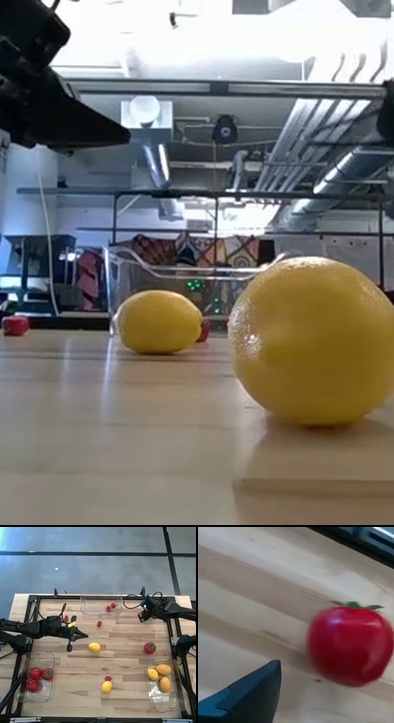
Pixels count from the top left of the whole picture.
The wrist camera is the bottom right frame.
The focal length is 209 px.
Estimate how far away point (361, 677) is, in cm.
15.5
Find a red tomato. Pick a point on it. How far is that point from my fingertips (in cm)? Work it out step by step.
Where the fingertips would meet: at (344, 668), depth: about 10.9 cm
Red tomato: at (351, 644), depth: about 15.4 cm
Ahead = object depth - fingertip depth = 15.4 - 10.9 = 4.5 cm
Right of the fingertips: about 1.0 cm
Down from the fingertips: about -1.0 cm
Total distance = sqrt(ahead^2 + right^2 + down^2) = sqrt(4.5^2 + 1.0^2 + (-1.0)^2) = 4.7 cm
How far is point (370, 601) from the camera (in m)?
0.227
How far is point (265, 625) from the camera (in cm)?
19.7
